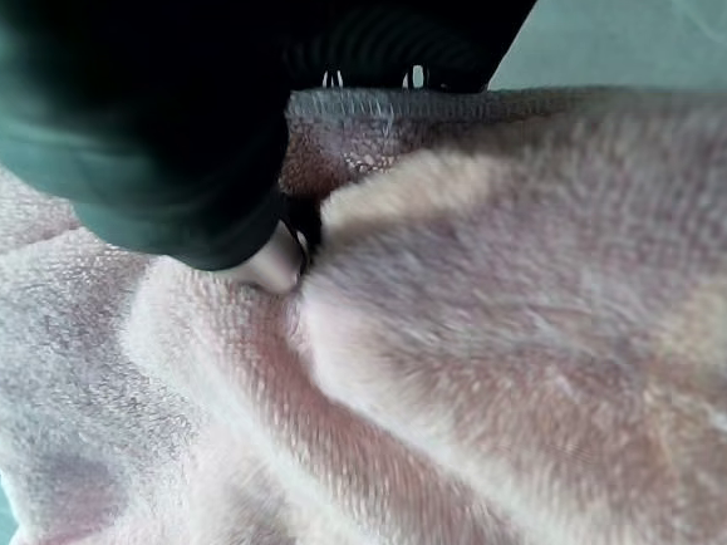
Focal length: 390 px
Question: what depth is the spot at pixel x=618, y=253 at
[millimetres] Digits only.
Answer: 113

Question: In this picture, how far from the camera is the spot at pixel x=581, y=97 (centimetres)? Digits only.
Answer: 12.0

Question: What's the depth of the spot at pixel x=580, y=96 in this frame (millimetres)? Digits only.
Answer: 120

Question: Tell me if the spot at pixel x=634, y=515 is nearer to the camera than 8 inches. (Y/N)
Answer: Y

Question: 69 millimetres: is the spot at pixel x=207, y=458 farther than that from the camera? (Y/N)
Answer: Y

